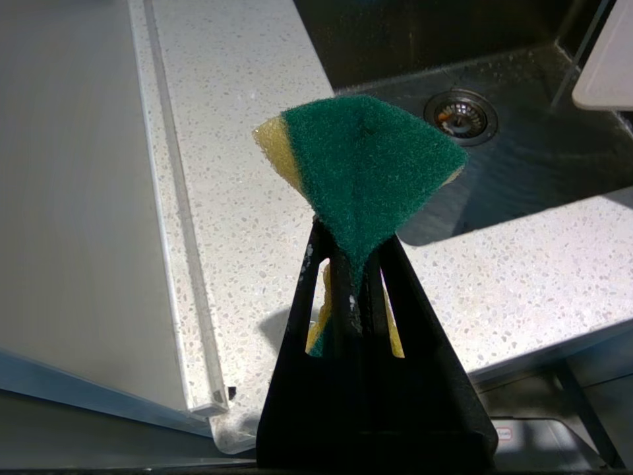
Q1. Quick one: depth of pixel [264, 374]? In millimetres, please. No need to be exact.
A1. 294 millimetres

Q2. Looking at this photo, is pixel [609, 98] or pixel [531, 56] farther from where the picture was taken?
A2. pixel [531, 56]

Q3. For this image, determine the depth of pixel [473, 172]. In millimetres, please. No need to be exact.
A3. 649 millimetres

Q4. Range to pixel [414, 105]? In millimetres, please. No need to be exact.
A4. 710 millimetres

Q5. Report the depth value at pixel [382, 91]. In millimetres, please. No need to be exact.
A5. 715 millimetres

